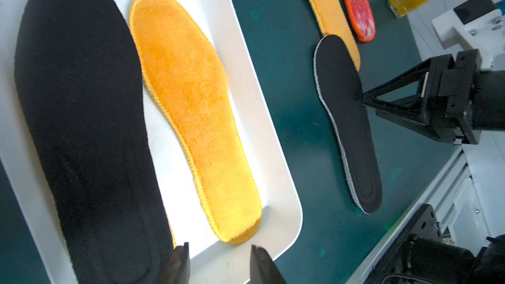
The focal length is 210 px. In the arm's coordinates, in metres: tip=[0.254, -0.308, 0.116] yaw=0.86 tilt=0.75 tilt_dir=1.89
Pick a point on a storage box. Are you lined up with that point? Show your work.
Storage box: at (262, 154)
Going straight down, the gripper lands at: (173, 219)
Error right in the picture ≈ 0.084 m
Error up in the picture ≈ 0.057 m
Picture right, in the arm's axes = (cos(yaw), sin(yaw)) = (cos(0.86), sin(0.86)) = (0.652, 0.758)
Picture up, in the arm's axes = (-sin(yaw), cos(yaw)) = (-0.758, 0.652)
Move = error right × picture right + error up × picture up = 0.084 × (0.652, 0.758) + 0.057 × (-0.758, 0.652) = (0.012, 0.101) m
Goal = tip + move = (0.254, -0.308) + (0.012, 0.101) = (0.266, -0.207) m
Distance to move = √(0.012² + 0.101²) = 0.102 m
Lined up (within 0.02 m)? 0.102 ≥ 0.02, so no
